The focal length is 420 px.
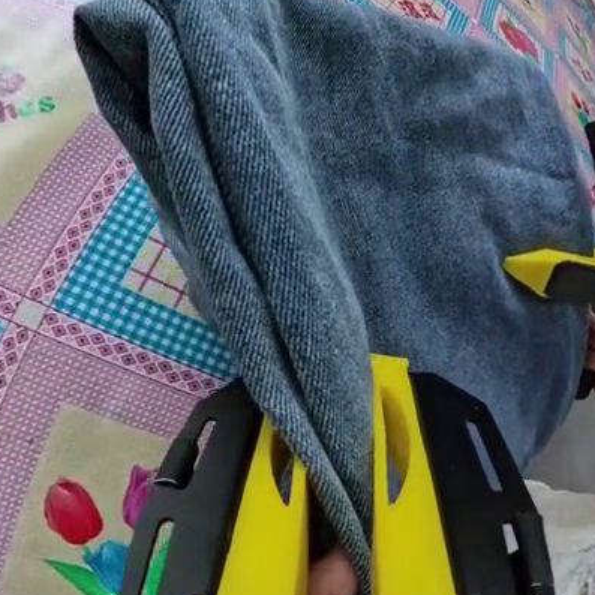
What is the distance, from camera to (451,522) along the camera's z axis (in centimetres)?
6.8

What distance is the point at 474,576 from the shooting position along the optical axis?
5.7 cm

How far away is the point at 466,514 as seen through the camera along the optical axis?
69mm

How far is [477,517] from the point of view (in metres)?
0.068

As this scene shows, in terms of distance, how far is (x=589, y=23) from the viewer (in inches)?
46.53

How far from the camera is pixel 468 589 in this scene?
0.179 feet
